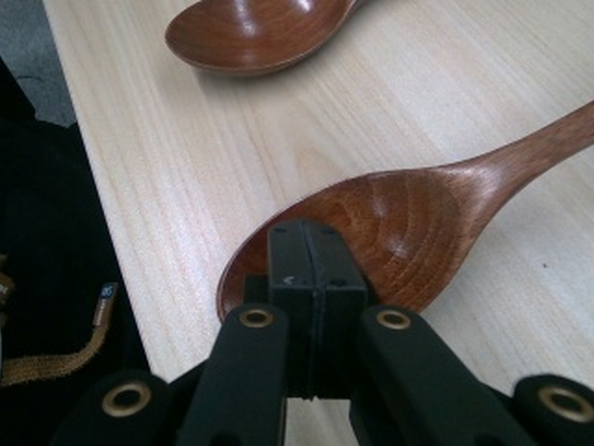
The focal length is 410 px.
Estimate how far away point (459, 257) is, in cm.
10.2
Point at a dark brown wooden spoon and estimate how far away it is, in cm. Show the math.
Location: (238, 38)
Opposite edges: (166, 38), (329, 38)
Span in the image = 329 − 166 = 163 px
Physical span ≈ 5.7 cm
Depth = focal length × physical span ÷ span in the image = 410 × 5.7 ÷ 163 = 14.3 cm
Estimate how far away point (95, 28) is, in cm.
17.5
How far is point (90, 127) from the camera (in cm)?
15.3
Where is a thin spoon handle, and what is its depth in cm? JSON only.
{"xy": [503, 170], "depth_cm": 9.1}
